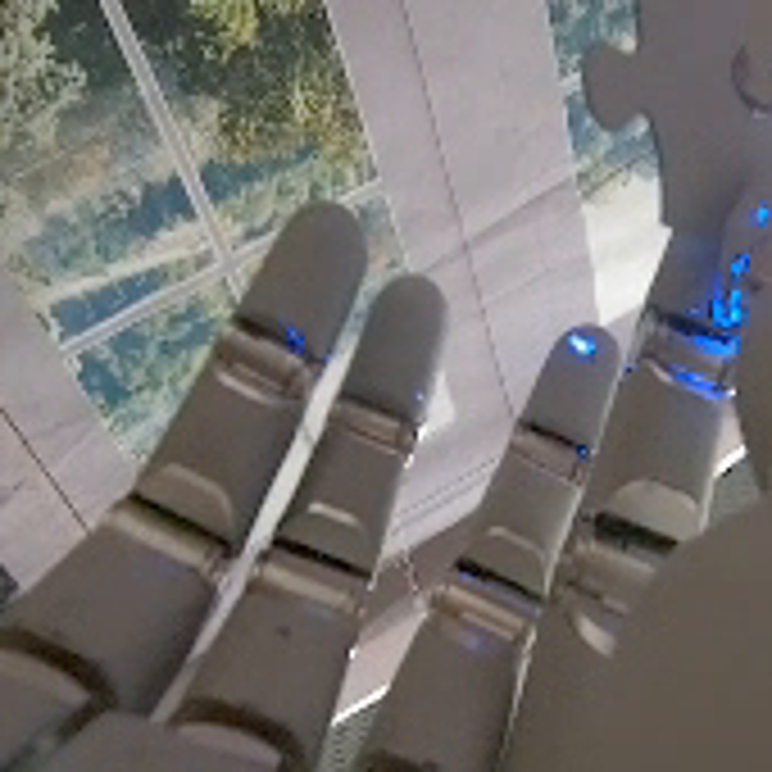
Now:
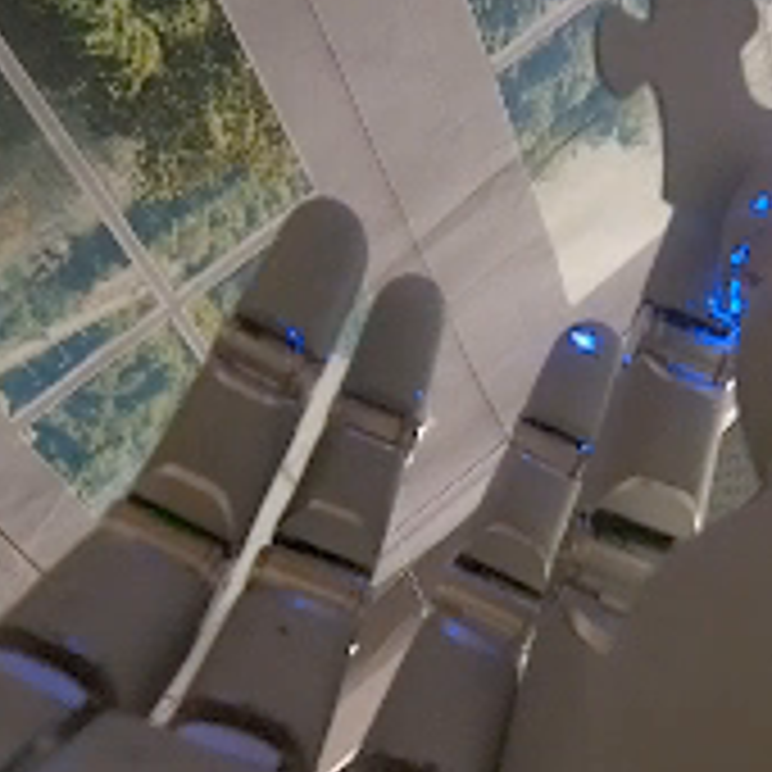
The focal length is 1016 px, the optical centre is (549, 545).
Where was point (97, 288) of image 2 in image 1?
[161, 236]
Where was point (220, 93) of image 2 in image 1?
[305, 71]
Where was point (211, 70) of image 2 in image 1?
[300, 48]
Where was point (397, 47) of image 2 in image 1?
[476, 56]
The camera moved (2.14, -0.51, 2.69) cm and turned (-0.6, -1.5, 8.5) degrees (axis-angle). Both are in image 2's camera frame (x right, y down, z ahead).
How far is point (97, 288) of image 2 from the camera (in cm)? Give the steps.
In image 1: (161, 236)
Lens distortion: small, but non-square pixels can throw off triangulation
Estimated depth ≈ 60.0 cm
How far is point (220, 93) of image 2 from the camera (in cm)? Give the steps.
In image 1: (305, 71)
Lens distortion: small, but non-square pixels can throw off triangulation
Estimated depth ≈ 59.5 cm
